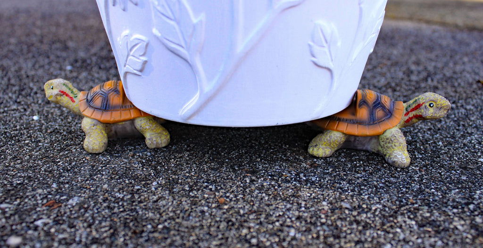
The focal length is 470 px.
Jaw opening for the turtle figurine at (376, 125) (m)? Number only.
0.051
Find the distance between the turtle figurine at (376, 125) and the camera. Answer in m. Number only.
0.306
I need the length of the turtle figurine at (376, 125). Answer in m. Number only.
0.095
